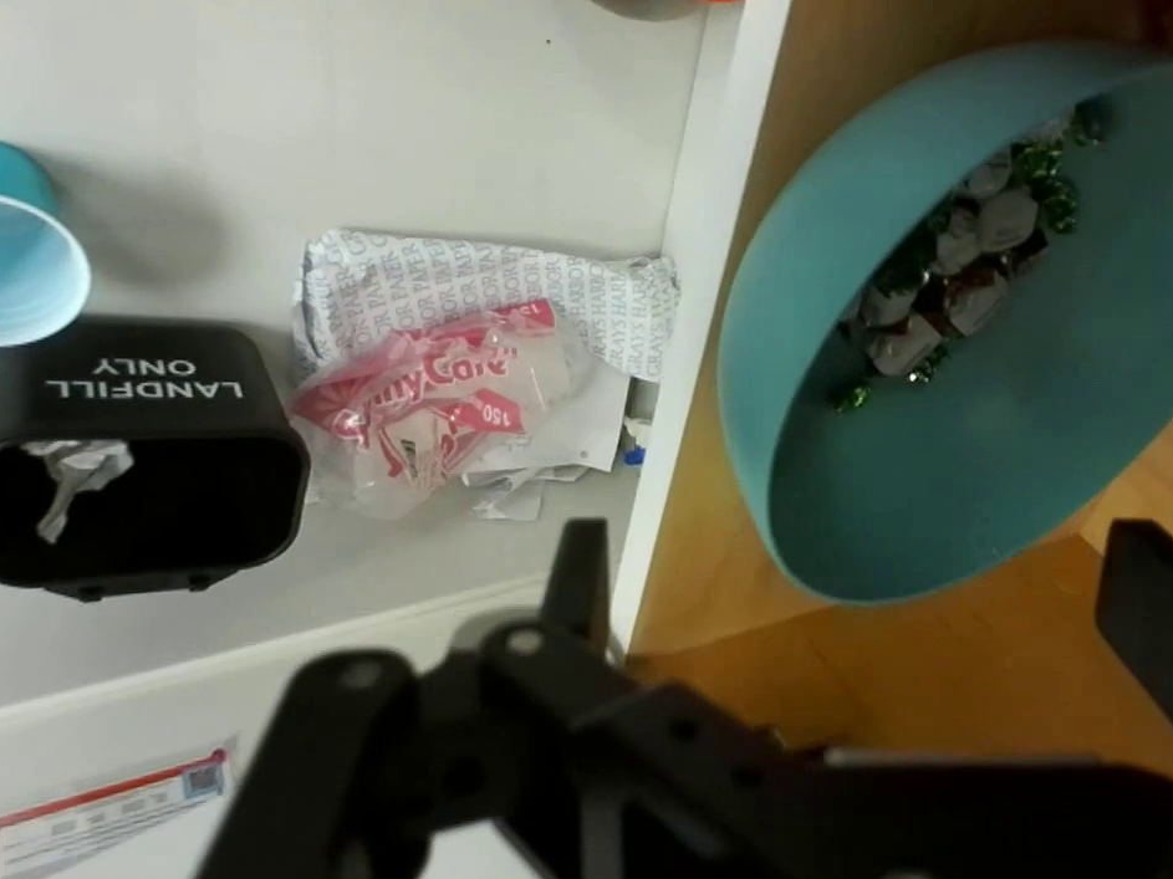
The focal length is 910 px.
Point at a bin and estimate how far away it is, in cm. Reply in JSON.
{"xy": [144, 373], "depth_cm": 62.2}
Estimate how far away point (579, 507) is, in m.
0.937
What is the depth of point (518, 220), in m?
0.791
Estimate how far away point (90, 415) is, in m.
0.567
